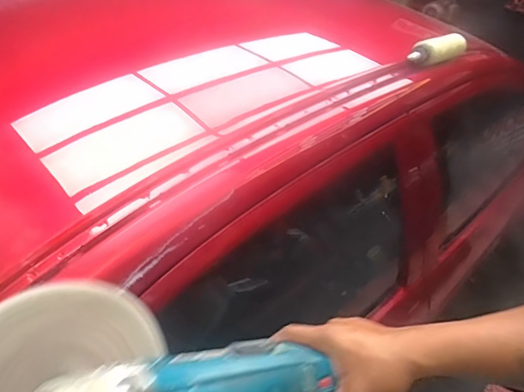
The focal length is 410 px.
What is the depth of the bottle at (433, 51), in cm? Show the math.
Edges: (406, 58), (467, 43)
Physical size ≈ 13.6 cm
Size in pixels = √((467 − 406)² + (58 − 43)²) = 63 px
Distance from the camera = focal length × physical size / size in pixels = 410 × 13.6 / 63 = 88.5 cm
